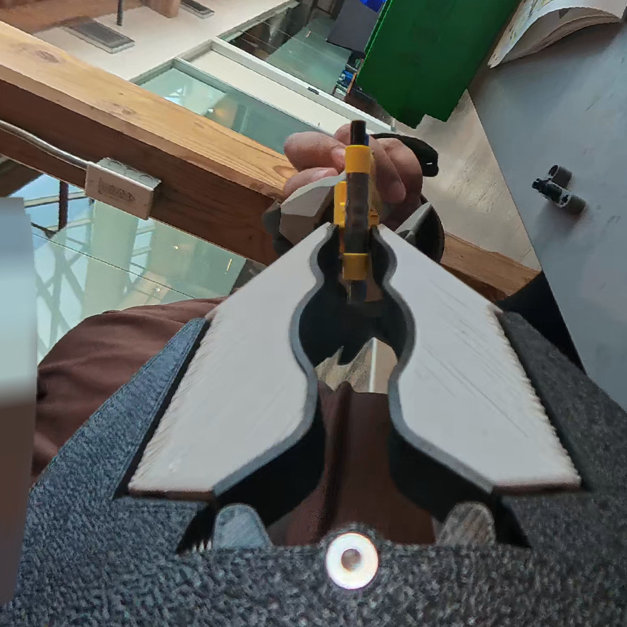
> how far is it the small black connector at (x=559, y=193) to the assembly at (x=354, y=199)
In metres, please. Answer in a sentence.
distance from the small black connector at (x=559, y=193) to the assembly at (x=354, y=199) is roughly 0.115 m
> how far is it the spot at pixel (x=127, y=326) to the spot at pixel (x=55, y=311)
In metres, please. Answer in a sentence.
distance from the spot at pixel (x=127, y=326) to the spot at pixel (x=55, y=311) is roughly 3.468 m
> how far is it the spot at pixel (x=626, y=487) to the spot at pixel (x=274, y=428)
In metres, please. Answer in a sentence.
distance from the spot at pixel (x=626, y=487) to the spot at pixel (x=274, y=428) is roughly 0.052 m
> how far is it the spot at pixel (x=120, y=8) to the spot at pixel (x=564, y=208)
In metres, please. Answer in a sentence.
distance from the spot at pixel (x=120, y=8) to the spot at pixel (x=564, y=208) is roughly 5.096 m
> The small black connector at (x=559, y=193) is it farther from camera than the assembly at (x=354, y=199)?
Yes.
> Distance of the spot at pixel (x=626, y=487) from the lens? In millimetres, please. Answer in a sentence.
The range from the camera to the spot at pixel (x=626, y=487) is 62 mm.
